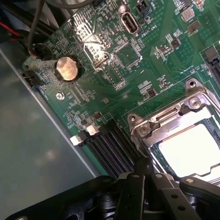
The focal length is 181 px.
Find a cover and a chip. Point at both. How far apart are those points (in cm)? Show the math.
Cover: pixel (173, 115), depth ≈ 14.1 cm
Chip: pixel (191, 148), depth ≈ 14.5 cm
Gap across the image ≈ 3.1 cm
Depth gap = 14.5 − 14.1 = 0.4 cm
Straight-line distance = √(gap across the image² + depth gap²) = √(3.1² + 0.4²) = 3.1 cm
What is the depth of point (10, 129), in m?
0.130
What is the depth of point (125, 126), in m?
0.161
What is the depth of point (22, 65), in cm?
16.4
